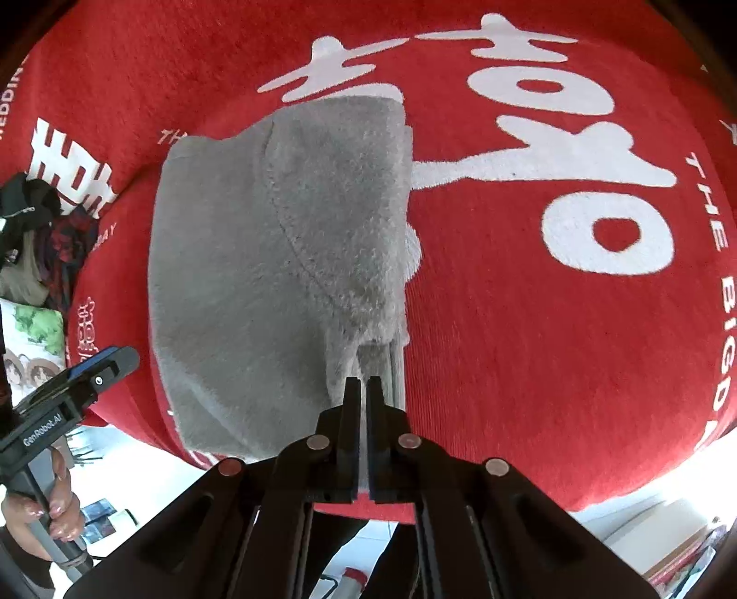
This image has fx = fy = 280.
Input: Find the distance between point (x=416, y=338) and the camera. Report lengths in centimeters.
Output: Close to 16.2 cm.
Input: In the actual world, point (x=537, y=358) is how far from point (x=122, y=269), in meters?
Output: That's roughly 0.534 m.
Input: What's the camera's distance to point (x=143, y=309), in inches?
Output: The depth is 12.2 in.
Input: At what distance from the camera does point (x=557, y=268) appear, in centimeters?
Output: That's 13.5 cm.
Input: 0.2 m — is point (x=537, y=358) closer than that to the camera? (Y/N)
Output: Y
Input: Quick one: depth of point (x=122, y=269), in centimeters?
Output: Its depth is about 33.0 cm.
